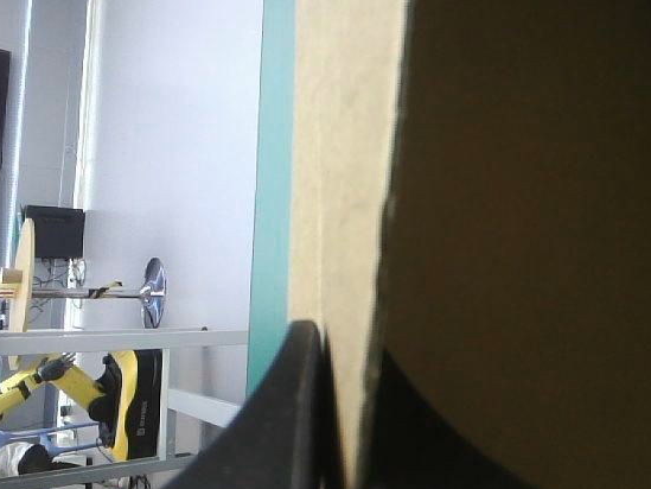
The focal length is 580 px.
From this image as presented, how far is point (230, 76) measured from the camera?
237.6cm

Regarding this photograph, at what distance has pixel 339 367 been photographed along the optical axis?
91 millimetres

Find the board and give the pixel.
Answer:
(521, 191)

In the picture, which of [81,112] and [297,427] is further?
[81,112]

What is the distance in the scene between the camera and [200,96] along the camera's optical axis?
2.61 meters

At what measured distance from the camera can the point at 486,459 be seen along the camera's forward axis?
0.07 m

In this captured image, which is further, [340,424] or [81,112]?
[81,112]

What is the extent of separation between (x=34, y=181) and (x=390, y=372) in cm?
421.5

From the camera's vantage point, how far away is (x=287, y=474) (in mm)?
69

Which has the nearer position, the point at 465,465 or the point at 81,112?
the point at 465,465

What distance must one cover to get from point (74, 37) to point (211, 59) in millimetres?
2026

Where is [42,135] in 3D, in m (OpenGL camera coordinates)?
(-1.870, 0.720, -3.868)

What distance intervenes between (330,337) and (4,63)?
4.39 metres

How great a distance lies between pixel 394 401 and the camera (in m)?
0.09

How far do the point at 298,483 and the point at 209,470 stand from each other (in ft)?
0.04

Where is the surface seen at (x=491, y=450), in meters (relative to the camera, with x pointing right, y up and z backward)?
(0.048, -0.060, -0.175)

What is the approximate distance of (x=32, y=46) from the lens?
385.7 cm

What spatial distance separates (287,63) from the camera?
521 millimetres
